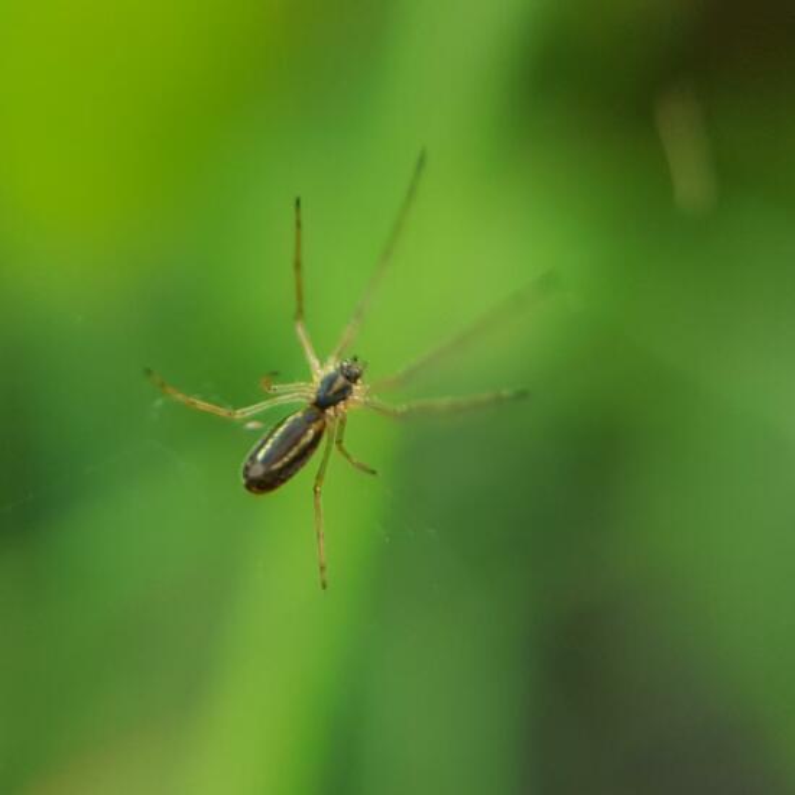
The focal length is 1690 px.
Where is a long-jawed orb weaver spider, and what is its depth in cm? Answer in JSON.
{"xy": [337, 390], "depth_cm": 6.2}
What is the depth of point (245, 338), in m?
0.067
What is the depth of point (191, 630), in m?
0.064
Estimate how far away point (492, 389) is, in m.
0.068
